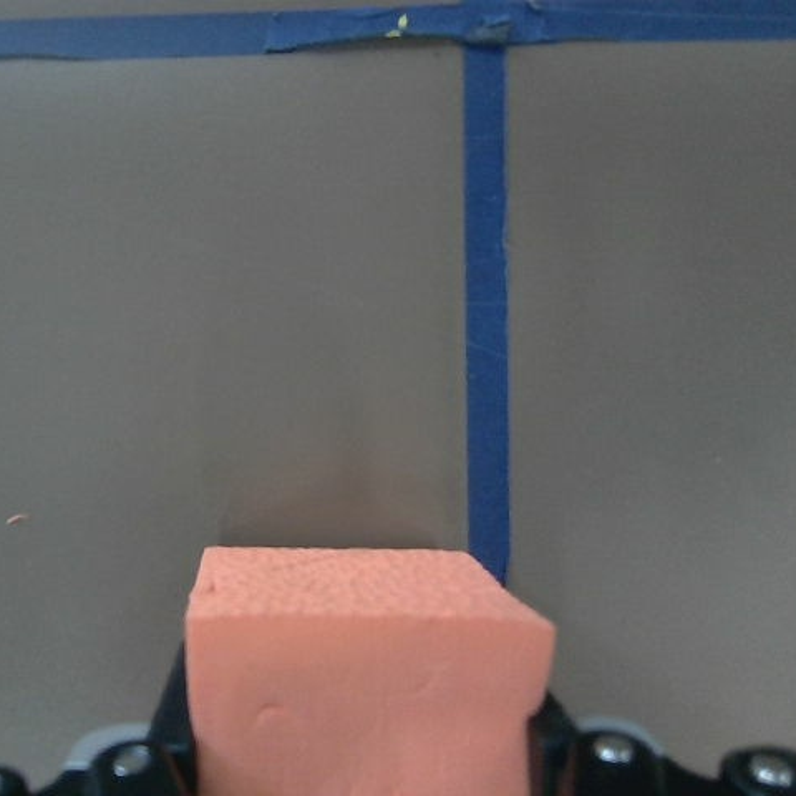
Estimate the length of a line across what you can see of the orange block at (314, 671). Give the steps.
Real size ≈ 5.9 cm
Opposite edges: (188, 671), (549, 671)
Apparent size = 549 - 188 = 361 px
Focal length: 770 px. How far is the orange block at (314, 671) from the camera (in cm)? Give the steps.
Depth = focal length * real size / apparent size = 770 * 5.9 / 361 = 12.6 cm
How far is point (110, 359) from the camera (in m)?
0.181
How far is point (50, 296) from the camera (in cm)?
18.0
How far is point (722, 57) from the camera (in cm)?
17.8
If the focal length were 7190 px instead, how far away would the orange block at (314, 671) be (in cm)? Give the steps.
Depth = focal length * real size / apparent size = 7190 * 5.9 / 361 = 117.5 cm
